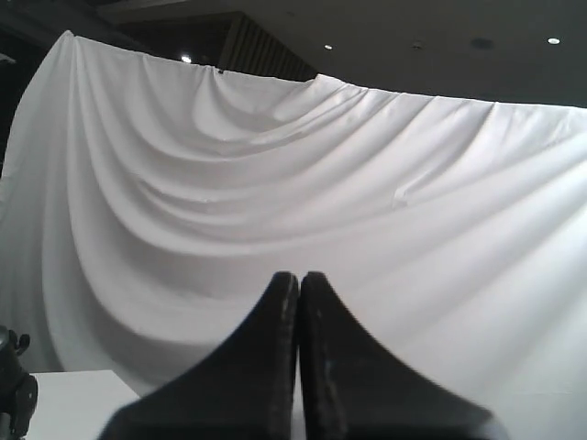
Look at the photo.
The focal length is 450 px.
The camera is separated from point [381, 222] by 1.0 metres.
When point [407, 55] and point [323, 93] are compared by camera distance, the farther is point [407, 55].
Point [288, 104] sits 1.2 metres from the camera.
